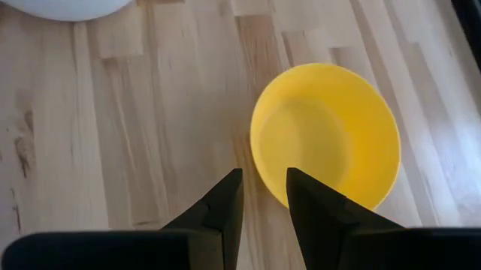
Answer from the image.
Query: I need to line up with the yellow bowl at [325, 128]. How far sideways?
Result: Right 6.3 cm
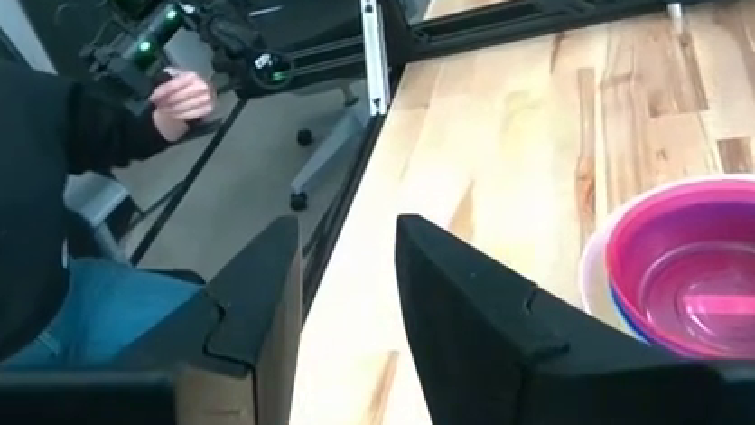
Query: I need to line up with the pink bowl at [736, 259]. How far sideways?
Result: Right 24.7 cm
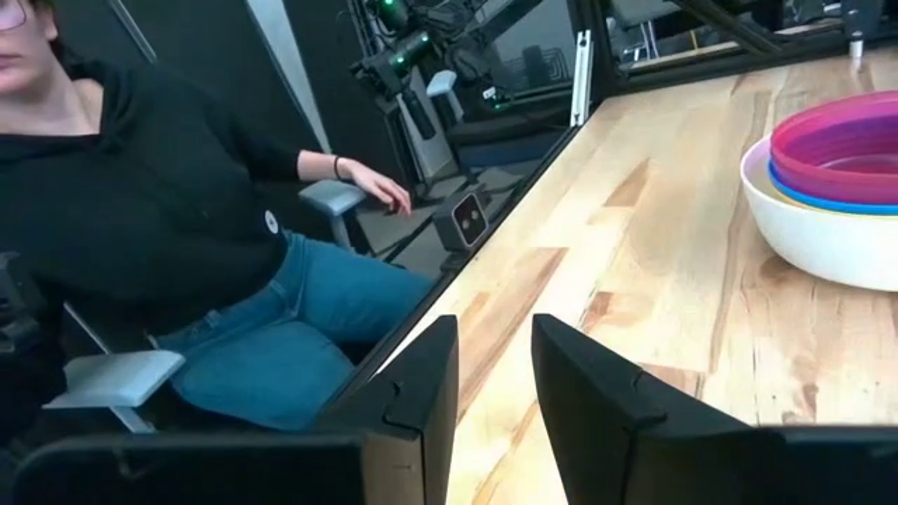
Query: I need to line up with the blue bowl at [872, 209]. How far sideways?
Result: Right 20.8 cm
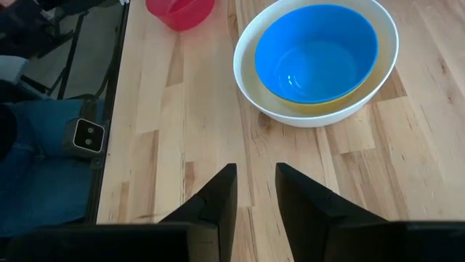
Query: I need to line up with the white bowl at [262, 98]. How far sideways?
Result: Right 1.5 cm
